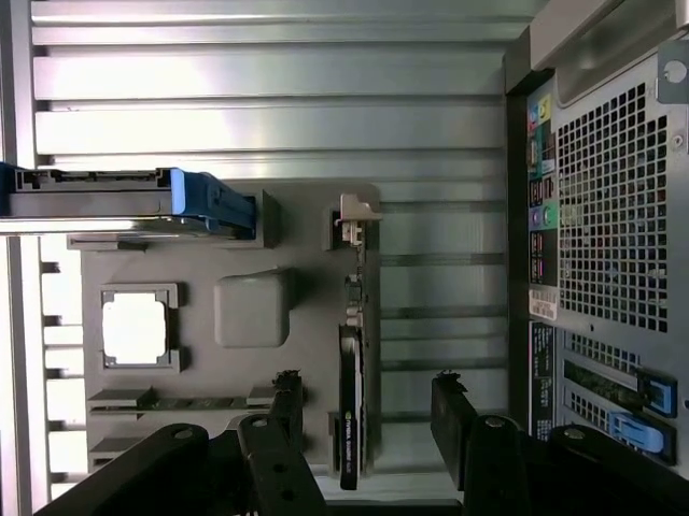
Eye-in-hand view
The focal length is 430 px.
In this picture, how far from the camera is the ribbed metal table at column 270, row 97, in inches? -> 12.3 in.
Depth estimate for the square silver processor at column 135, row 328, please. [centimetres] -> 29.3 cm.
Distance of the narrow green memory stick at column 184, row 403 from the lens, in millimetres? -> 297 mm.
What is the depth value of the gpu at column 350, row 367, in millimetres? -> 237 mm.
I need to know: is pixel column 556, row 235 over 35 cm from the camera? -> No.
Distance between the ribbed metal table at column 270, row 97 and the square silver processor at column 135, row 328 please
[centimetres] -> 19.2 cm.
